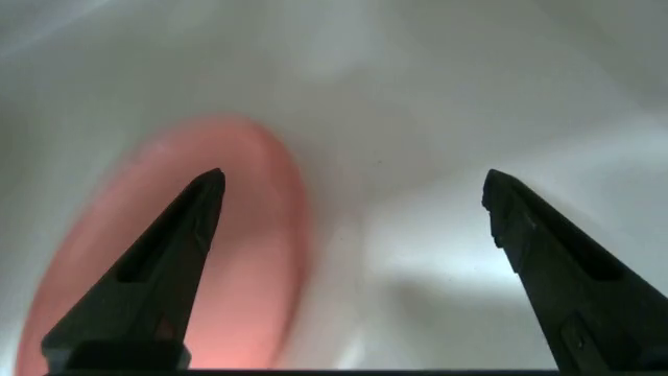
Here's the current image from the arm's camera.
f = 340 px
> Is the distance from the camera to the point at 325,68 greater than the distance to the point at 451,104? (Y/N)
Y.
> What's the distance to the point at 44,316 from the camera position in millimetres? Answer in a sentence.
I'd estimate 175 millimetres.
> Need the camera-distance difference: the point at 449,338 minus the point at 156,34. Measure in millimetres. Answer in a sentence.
That's about -163 millimetres.
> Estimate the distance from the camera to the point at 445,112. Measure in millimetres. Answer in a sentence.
That's 150 millimetres.
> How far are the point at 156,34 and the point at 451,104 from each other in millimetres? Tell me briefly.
Somewhere around 265 millimetres.
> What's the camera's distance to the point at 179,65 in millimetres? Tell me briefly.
Somewhere near 251 millimetres.
